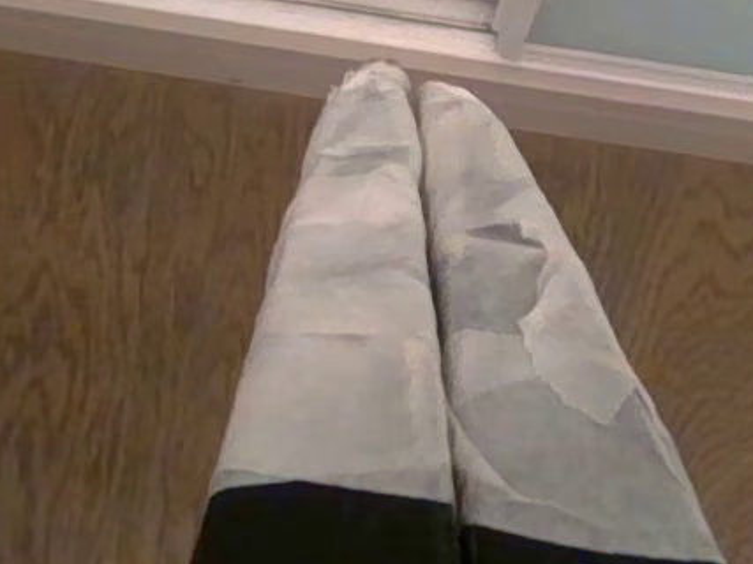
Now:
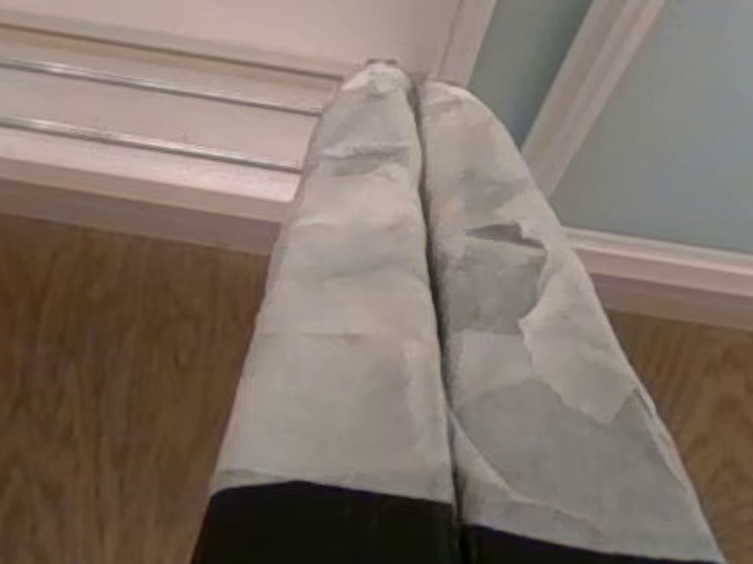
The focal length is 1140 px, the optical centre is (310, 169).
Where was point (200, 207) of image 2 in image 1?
[214, 38]
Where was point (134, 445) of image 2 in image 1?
[154, 255]
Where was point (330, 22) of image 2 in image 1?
out of view
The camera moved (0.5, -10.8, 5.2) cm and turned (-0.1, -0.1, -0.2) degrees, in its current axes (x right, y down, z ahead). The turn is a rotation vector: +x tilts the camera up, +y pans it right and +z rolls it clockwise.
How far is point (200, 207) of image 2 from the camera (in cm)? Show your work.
Match in image 1: (214, 38)
Lens distortion: small
Without the rotation = (214, 38) rotated by (0.1, 0.1, 0.2) degrees = (216, 36)
Shift in y = 36 − 207 = -171 px
Pixels from centre = 36 − 169 = -133 px
Depth = (focal length × move down − pixels from centre × move ahead) ÷ shift = (1140 × (-10.8) − (-133) × 5.2) ÷ (-171) = (-12312 − (-691.6)) ÷ (-171) = -11620.4 ÷ (-171) = 68.0 cm
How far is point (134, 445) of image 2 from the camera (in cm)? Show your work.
Match in image 1: (154, 255)
Lens distortion: small
Without the rotation = (154, 255) rotated by (0.1, 0.1, 0.2) degrees = (156, 252)
Shift in y = 252 − 445 = -193 px
Pixels from centre = 252 − 169 = 83 px
Depth = (focal length × move down − pixels from centre × move ahead) ÷ shift = (1140 × (-10.8) − 83 × 5.2) ÷ (-193) = (-12312 − 431.6) ÷ (-193) = -12743.6 ÷ (-193) = 66.0 cm
